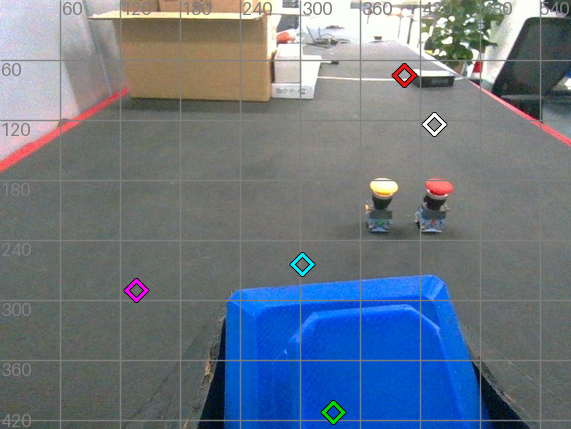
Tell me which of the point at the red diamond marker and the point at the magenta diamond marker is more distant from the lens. point at the red diamond marker
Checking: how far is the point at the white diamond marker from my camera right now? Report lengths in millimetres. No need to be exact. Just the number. 1003
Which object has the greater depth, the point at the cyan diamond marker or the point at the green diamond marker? point at the cyan diamond marker
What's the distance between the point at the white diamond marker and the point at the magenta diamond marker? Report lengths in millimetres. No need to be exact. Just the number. 878
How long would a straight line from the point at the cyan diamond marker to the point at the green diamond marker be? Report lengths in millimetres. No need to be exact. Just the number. 445
